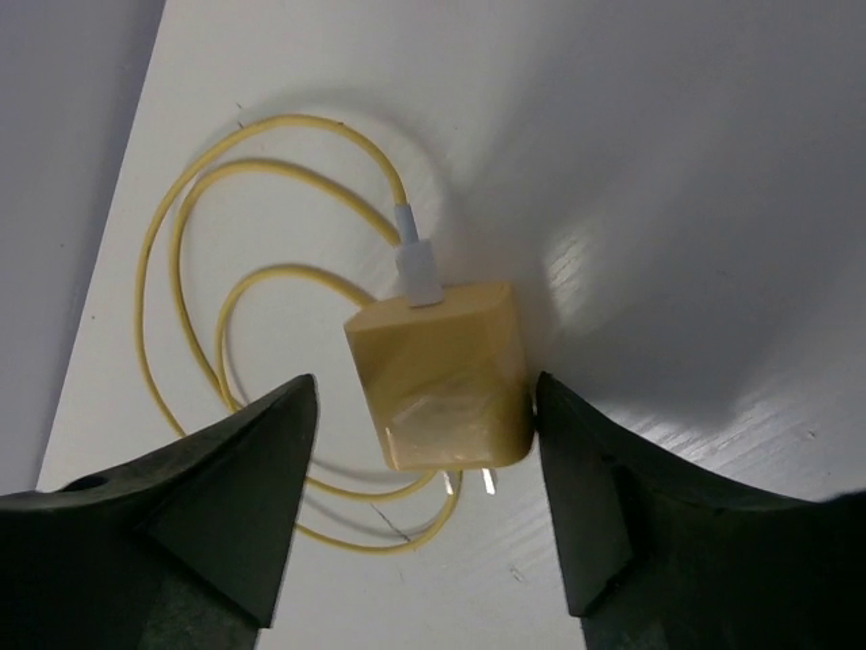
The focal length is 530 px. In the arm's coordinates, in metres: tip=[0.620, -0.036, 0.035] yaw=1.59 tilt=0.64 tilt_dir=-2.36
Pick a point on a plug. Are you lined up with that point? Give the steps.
Plug: at (440, 373)
Spot straight below the gripper: (424, 388)
Offset right in the picture: about 0.012 m
Offset up in the picture: about 0.016 m
Picture right, in the arm's axes = (cos(yaw), sin(yaw)) = (cos(1.59), sin(1.59)) = (-0.019, 1.000)
Picture up, in the arm's axes = (-sin(yaw), cos(yaw)) = (-1.000, -0.019)
Move = offset right * picture right + offset up * picture up = 0.012 * (-0.019, 1.000) + 0.016 * (-1.000, -0.019) = (-0.016, 0.012) m
Goal = tip + move = (0.620, -0.036) + (-0.016, 0.012) = (0.604, -0.024) m
Length of the move = sqrt((-0.016)^2 + 0.012^2) = 0.02000 m
Lined up (within 0.02 m)? 0.02000 >= 0.02, so no
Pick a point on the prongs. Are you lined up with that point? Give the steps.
Prongs: at (489, 481)
Spot straight below the gripper: (424, 388)
Offset right in the picture: about 0.014 m
Offset up in the picture: about -0.038 m
Picture right, in the arm's axes = (cos(yaw), sin(yaw)) = (cos(1.59), sin(1.59)) = (-0.019, 1.000)
Picture up, in the arm's axes = (-sin(yaw), cos(yaw)) = (-1.000, -0.019)
Move = offset right * picture right + offset up * picture up = 0.014 * (-0.019, 1.000) + (-0.038) * (-1.000, -0.019) = (0.038, 0.015) m
Goal = tip + move = (0.620, -0.036) + (0.038, 0.015) = (0.658, -0.021) m
Length of the move = sqrt(0.038^2 + 0.015^2) = 0.041 m
Lined up (within 0.02 m)? 0.041 >= 0.02, so no
